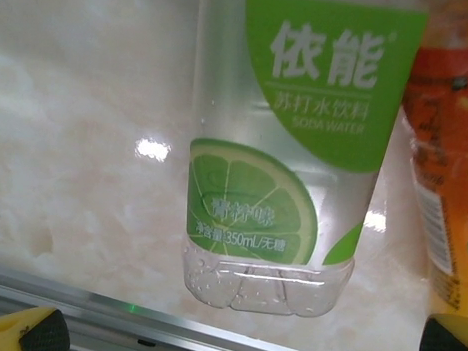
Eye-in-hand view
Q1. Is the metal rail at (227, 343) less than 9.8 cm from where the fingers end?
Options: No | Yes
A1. No

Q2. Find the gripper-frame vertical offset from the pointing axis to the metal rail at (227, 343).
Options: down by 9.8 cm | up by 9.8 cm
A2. down by 9.8 cm

